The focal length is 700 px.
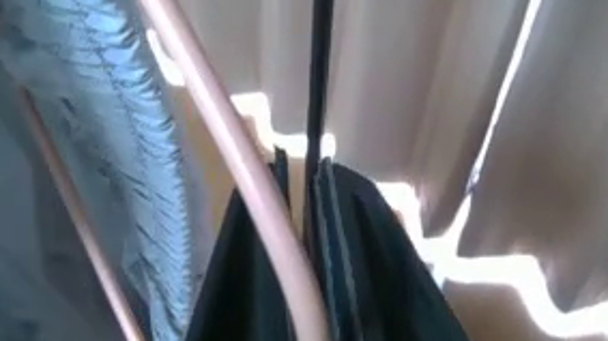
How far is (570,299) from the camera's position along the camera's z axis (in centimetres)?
119.0

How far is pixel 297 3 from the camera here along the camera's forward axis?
1.163 metres

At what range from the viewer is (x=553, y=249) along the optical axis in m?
1.156

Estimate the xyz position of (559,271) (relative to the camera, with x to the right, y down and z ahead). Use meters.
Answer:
(0.423, 0.170, 1.173)

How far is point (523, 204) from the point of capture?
113.1cm

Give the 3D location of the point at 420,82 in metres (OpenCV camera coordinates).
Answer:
(0.184, -0.137, 1.132)

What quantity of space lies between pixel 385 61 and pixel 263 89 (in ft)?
1.166

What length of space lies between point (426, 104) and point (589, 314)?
45.8 centimetres

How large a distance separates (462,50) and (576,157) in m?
0.218

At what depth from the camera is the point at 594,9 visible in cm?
83.6

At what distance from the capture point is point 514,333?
122.3 centimetres

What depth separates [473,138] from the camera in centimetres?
108.8

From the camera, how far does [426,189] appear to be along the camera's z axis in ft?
4.122

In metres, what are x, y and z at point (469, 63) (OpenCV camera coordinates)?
(0.230, -0.148, 1.002)

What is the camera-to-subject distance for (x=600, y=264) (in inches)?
43.23
